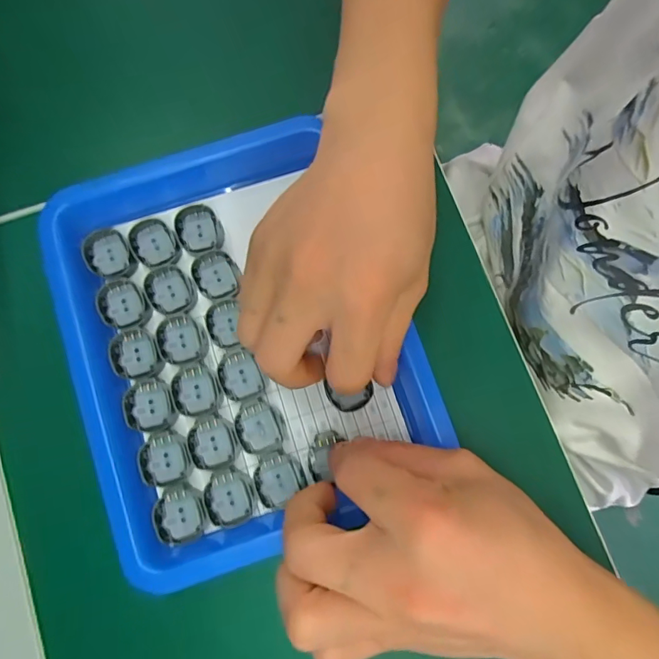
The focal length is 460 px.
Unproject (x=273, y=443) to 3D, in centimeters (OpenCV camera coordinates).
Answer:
(-3.0, 6.1, 24.8)

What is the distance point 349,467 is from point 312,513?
0.02 metres

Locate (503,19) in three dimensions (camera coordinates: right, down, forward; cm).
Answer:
(39.8, -70.8, 105.6)

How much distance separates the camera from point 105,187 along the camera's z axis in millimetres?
256

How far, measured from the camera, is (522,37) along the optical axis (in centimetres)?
109.2

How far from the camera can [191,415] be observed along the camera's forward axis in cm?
24.9

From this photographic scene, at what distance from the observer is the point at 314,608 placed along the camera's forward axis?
0.17 metres

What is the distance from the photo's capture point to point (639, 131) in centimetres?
20.2

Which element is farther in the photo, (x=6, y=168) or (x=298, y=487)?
(x=6, y=168)

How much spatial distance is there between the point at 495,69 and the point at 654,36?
1055 millimetres

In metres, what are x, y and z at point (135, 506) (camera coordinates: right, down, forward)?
(-0.101, 0.092, 0.241)

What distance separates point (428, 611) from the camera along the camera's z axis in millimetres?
163

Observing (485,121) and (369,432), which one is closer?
(369,432)

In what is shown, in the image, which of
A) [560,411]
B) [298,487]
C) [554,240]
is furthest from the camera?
[560,411]

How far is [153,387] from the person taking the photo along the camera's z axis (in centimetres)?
25.2

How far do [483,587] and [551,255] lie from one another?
185 mm

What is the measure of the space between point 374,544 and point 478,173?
1.026ft

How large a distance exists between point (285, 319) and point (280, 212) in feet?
0.17

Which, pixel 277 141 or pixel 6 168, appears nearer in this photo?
pixel 277 141

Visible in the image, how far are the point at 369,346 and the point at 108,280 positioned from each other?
0.523 feet

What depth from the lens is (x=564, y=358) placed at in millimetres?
279

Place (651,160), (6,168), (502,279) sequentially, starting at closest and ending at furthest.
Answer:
1. (651,160)
2. (502,279)
3. (6,168)

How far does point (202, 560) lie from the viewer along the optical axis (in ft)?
0.73
